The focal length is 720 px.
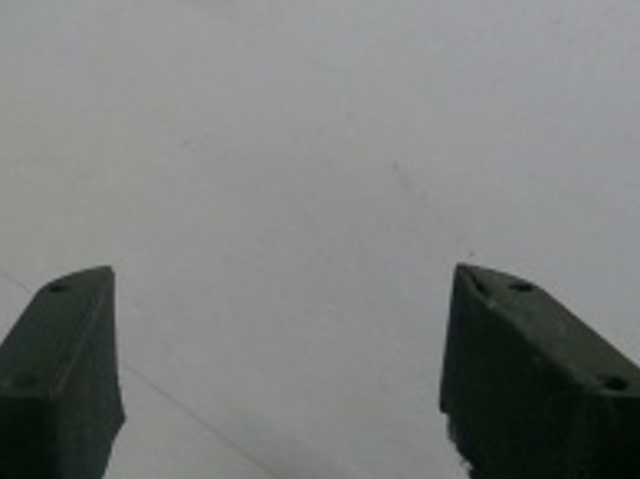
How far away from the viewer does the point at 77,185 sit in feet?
0.594

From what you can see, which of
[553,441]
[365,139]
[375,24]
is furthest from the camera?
[375,24]

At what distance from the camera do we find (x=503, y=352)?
0.277 feet

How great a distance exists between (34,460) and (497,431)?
5.3cm

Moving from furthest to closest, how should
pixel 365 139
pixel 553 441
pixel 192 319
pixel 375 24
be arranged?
pixel 375 24 > pixel 365 139 > pixel 192 319 > pixel 553 441

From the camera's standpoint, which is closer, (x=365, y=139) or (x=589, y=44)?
(x=365, y=139)

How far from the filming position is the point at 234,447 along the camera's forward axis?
143mm

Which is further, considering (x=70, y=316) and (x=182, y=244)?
(x=182, y=244)

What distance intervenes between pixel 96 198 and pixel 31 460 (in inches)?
4.72

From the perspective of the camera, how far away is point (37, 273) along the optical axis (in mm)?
163

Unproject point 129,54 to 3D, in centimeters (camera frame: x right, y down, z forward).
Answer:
(-5.8, -5.6, 21.3)

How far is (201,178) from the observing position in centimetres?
18.6

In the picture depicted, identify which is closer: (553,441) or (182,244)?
(553,441)

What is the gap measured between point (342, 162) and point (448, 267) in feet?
0.133

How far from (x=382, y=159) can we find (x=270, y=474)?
92 mm

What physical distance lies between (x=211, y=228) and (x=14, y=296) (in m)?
0.050

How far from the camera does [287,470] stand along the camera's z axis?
0.142 meters

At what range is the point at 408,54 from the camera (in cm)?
22.5

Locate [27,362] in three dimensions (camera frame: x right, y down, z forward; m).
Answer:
(-0.031, 0.013, 0.072)

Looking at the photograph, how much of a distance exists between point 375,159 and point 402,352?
0.058 metres

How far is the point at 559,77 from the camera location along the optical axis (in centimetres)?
22.4

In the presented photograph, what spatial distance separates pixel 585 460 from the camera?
7.2 cm

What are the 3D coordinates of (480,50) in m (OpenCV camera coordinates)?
(0.047, -0.057, 0.228)
